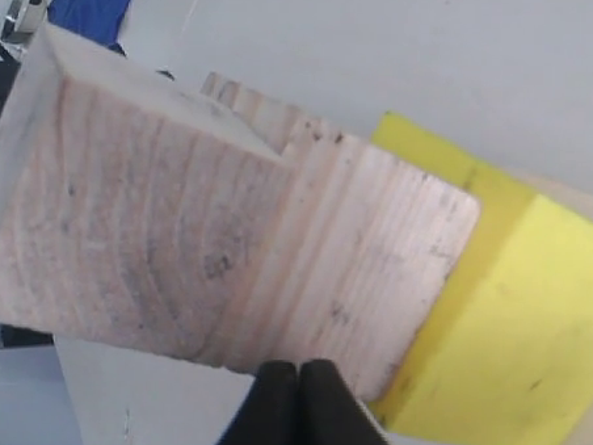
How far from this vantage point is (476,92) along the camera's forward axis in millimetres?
348

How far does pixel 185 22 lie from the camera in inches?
29.78

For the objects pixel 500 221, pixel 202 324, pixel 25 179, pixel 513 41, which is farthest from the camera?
pixel 513 41

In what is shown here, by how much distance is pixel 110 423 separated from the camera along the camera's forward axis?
0.587 m

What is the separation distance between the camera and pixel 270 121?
0.114m

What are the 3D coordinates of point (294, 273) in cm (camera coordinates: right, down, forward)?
(0.0, 0.9, 11.7)

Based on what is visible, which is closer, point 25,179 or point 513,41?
point 25,179

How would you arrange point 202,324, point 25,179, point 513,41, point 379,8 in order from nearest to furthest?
point 25,179
point 202,324
point 513,41
point 379,8

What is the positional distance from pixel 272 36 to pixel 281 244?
0.480m

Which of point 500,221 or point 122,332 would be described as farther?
point 500,221

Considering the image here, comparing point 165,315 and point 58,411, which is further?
point 58,411

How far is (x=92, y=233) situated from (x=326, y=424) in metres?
0.043

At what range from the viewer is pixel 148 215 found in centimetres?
9.5

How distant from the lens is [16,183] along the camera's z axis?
8.6cm

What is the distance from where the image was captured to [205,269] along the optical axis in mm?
103

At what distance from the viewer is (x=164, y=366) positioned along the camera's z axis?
21.02 inches

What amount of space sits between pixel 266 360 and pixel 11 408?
130.9cm

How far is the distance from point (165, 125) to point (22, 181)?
0.020m

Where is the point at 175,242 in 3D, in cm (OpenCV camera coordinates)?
(-1.8, 0.3, 9.8)

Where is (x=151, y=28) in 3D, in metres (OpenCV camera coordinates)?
(-0.193, -0.258, 0.865)

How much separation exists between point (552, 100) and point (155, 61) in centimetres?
59.7

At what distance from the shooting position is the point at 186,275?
0.332 feet
